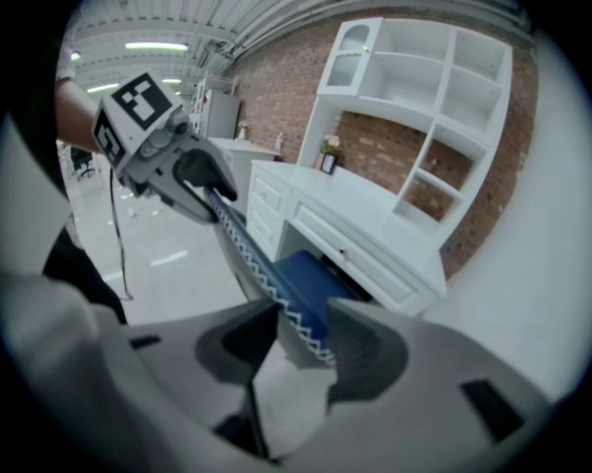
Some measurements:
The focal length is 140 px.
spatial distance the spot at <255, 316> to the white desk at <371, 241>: 38 cm
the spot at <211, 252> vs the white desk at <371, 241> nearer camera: the white desk at <371, 241>
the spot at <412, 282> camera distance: 31 cm
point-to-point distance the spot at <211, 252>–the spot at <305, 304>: 118 cm
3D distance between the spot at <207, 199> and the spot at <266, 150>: 168 cm
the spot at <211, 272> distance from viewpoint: 88 cm
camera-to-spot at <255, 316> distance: 8 cm
